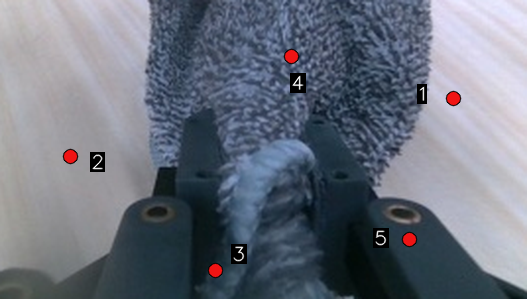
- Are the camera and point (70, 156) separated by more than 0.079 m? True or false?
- True
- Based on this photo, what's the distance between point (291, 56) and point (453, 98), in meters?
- Around 0.114 m
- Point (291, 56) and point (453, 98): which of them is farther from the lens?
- Point (453, 98)
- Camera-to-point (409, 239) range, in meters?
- Around 0.069 m
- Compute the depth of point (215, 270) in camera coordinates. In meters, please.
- Around 0.080 m
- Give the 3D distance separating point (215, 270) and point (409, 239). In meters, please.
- Around 0.034 m
